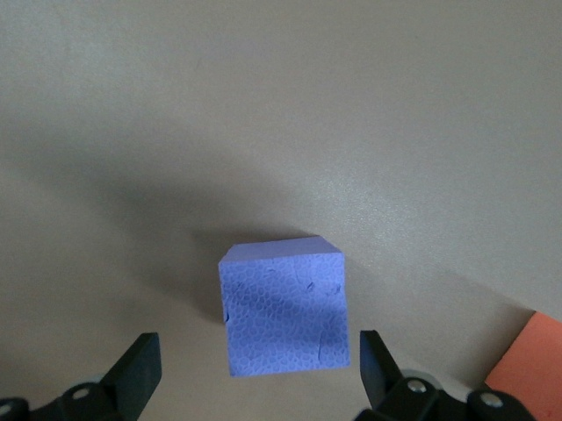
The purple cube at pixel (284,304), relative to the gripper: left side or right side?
Right.

